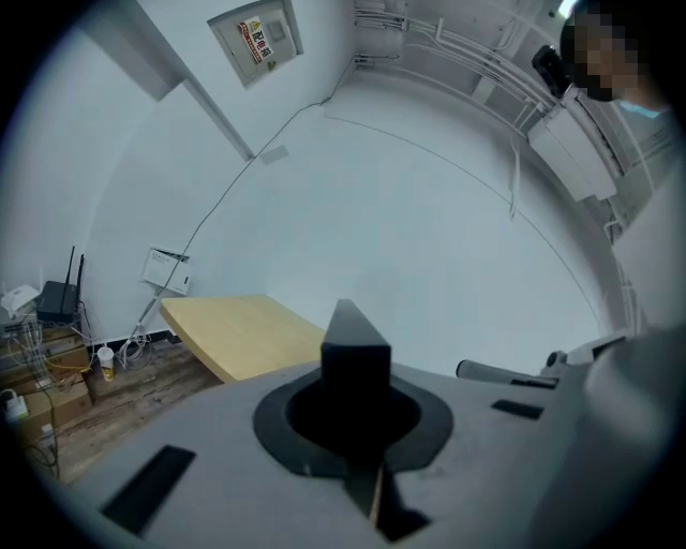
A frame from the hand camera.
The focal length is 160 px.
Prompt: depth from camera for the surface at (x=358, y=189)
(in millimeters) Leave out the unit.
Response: 896

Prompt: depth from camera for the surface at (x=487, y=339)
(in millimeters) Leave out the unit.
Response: 783

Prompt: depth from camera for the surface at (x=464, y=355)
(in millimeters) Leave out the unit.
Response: 785

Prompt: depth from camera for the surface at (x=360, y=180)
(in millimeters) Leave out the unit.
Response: 900

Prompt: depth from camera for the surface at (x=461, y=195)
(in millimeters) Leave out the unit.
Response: 861

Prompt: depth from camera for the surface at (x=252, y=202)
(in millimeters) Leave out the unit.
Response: 927

